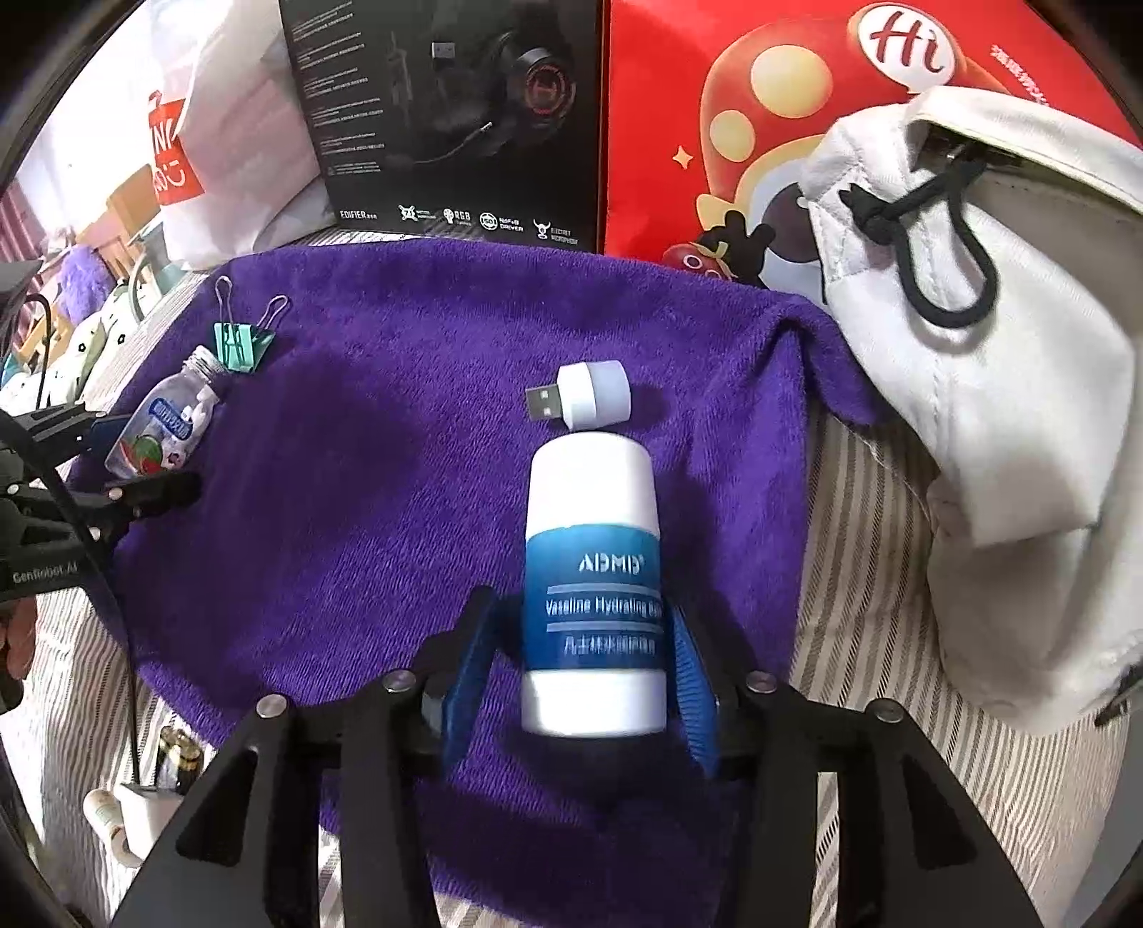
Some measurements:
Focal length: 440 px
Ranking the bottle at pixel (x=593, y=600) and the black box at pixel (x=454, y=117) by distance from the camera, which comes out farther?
I'd go with the black box.

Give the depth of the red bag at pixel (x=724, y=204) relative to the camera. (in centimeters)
13.4 centimeters from the camera.

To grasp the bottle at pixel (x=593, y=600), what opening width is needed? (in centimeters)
3.1 centimeters, roughly.

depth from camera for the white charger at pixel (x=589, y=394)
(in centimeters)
That's 13.8 centimeters.

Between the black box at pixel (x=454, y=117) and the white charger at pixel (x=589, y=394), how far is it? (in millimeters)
Best guess: 167 millimeters.

